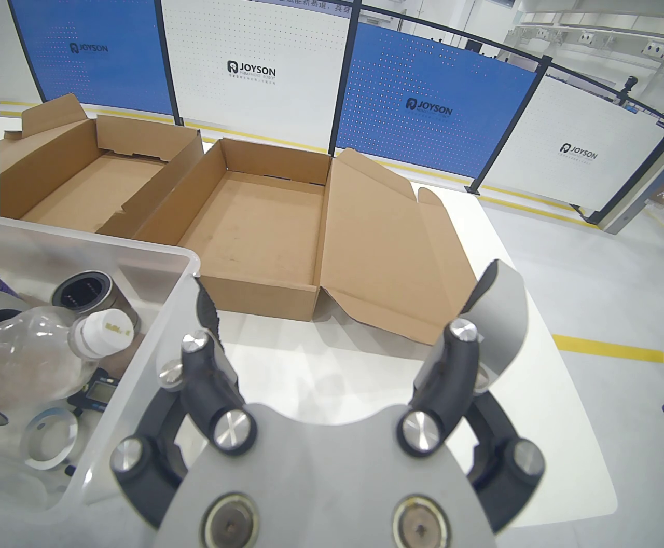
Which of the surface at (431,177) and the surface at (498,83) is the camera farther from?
surface at (431,177)

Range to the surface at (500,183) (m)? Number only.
2.39

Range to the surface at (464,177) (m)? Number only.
2.41

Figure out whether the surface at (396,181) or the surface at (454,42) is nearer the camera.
surface at (396,181)

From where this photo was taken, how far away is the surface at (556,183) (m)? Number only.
2.28

